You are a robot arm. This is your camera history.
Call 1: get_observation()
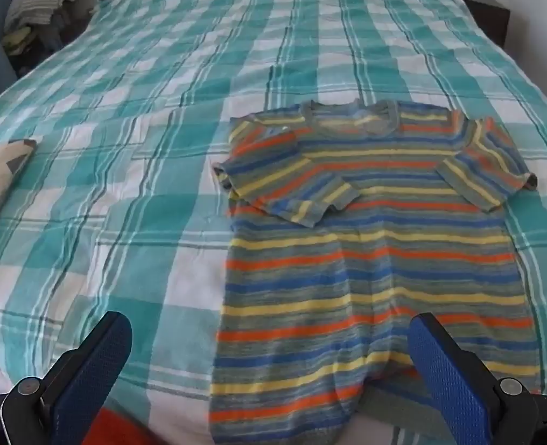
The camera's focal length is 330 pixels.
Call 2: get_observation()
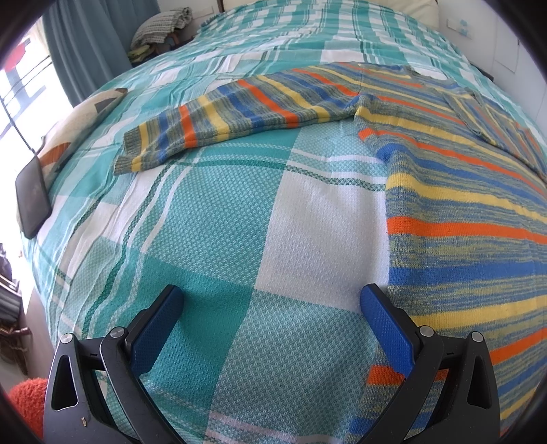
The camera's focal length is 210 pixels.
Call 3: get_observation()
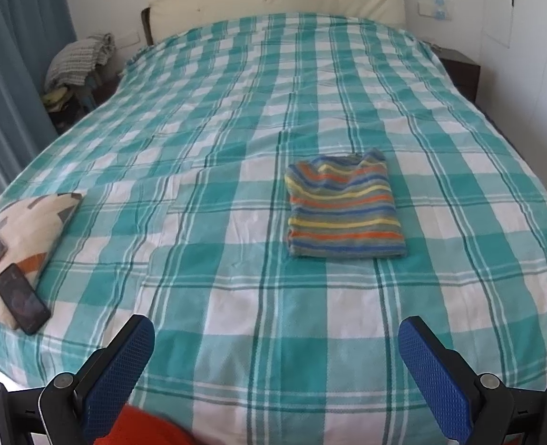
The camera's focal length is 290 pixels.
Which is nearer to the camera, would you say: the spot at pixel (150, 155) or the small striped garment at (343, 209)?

The small striped garment at (343, 209)

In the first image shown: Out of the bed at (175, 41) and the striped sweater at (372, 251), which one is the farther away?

The bed

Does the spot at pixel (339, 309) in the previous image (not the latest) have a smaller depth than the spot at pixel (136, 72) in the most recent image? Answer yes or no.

Yes

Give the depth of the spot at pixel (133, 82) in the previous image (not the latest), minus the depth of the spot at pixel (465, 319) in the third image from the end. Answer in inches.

5.4 in

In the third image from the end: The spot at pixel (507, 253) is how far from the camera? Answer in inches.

13.2 in

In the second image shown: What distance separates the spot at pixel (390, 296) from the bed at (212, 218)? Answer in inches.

4.2 in

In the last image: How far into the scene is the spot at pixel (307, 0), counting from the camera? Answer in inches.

54.0 in

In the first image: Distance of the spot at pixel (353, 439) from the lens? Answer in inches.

10.4 in

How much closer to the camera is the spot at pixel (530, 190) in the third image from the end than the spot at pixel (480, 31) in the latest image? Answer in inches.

37.9 in

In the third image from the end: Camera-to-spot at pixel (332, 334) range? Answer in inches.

12.3 in

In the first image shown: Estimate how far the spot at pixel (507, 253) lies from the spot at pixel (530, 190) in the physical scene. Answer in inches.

5.7 in

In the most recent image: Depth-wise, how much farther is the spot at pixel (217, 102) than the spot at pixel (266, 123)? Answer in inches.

7.8 in

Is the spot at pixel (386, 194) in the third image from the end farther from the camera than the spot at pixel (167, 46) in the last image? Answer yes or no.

No

